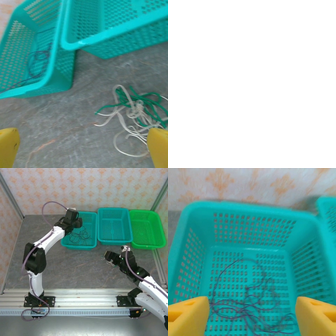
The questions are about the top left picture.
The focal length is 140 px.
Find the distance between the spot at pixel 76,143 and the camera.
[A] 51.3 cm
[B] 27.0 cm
B
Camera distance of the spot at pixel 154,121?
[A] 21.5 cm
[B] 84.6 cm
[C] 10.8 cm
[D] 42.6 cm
A
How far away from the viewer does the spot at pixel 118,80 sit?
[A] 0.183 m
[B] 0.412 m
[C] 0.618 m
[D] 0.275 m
D
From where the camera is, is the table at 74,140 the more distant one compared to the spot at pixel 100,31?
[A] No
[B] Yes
A
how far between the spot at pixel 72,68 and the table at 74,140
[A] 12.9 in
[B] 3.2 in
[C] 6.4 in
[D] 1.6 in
C
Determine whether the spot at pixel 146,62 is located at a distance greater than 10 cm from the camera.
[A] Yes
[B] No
A
